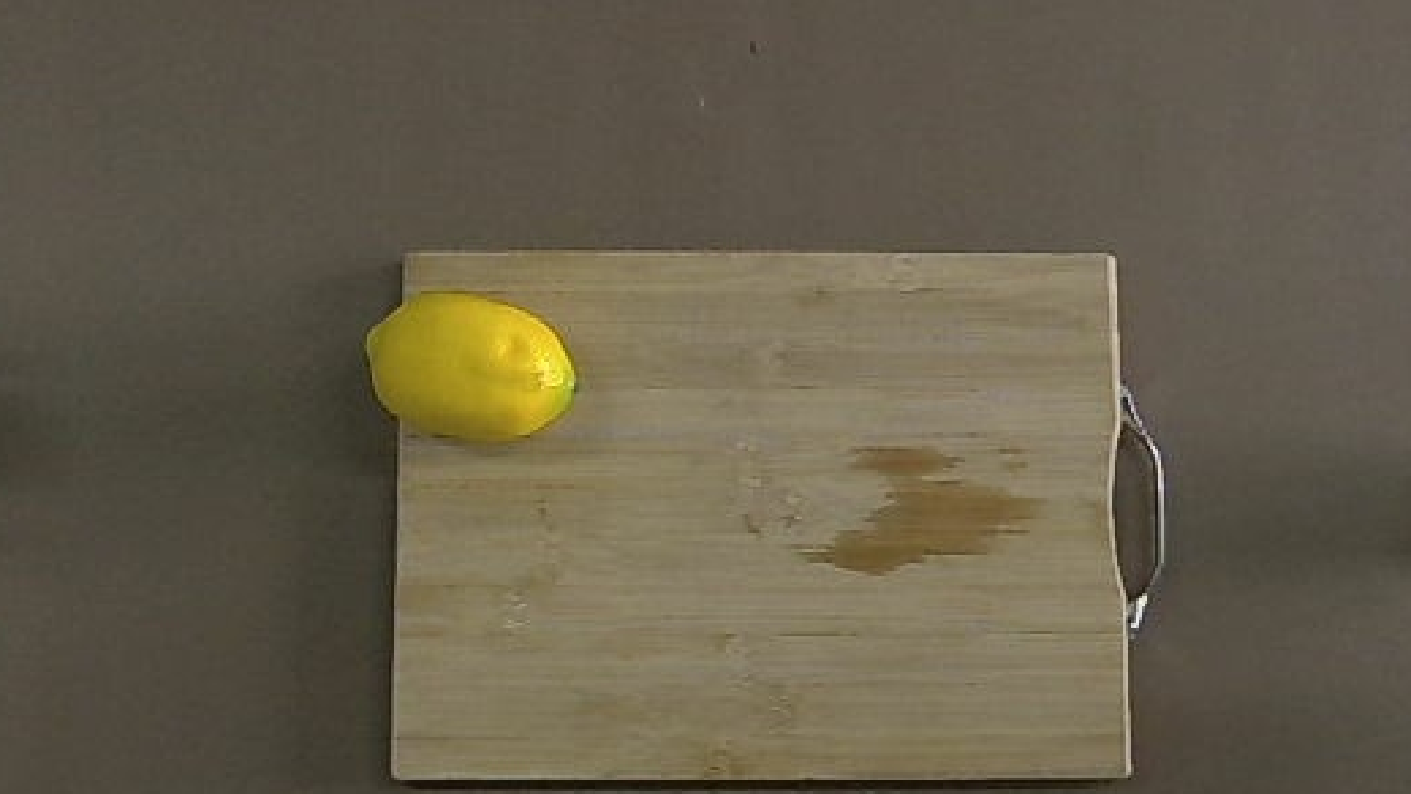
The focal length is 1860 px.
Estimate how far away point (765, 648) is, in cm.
84.9
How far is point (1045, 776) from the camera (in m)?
0.851
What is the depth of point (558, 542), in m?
0.853
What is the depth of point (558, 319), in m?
0.864
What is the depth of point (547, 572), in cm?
85.0
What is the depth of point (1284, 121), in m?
0.899
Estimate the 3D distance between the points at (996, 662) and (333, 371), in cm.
33.7
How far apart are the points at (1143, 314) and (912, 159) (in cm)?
13.3
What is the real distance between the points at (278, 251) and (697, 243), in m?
0.200
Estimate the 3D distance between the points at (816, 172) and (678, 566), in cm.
20.2
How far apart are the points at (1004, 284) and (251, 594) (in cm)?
37.8
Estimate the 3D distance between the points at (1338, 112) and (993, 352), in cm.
21.0
